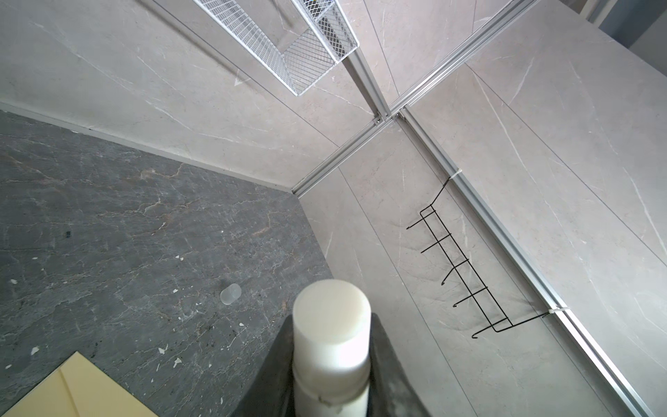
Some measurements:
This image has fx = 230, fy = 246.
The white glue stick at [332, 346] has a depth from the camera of 58 mm.
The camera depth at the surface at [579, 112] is 577 mm.
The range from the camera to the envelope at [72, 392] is 226 mm.
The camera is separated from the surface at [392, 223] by 756 mm.
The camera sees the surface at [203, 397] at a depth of 307 mm.
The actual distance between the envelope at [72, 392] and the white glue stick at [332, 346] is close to 335 mm.
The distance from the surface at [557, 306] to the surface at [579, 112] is 445 mm.
